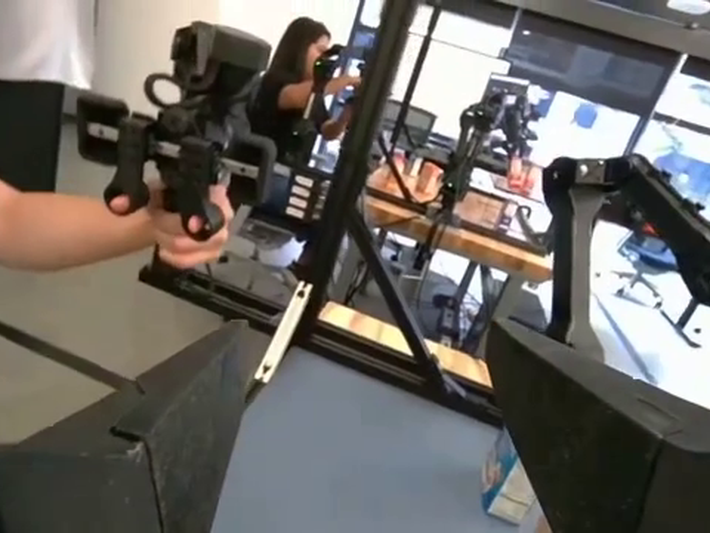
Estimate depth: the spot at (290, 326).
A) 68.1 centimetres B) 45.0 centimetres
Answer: A) 68.1 centimetres
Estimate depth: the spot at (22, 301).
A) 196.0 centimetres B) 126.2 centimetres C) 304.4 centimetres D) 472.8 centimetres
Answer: A) 196.0 centimetres
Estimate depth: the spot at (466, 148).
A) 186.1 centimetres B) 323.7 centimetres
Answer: A) 186.1 centimetres
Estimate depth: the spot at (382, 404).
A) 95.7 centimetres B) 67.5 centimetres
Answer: B) 67.5 centimetres
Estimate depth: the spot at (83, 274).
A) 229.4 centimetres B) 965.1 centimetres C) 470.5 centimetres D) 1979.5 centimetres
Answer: A) 229.4 centimetres
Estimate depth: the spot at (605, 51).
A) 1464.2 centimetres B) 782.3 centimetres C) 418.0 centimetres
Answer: C) 418.0 centimetres
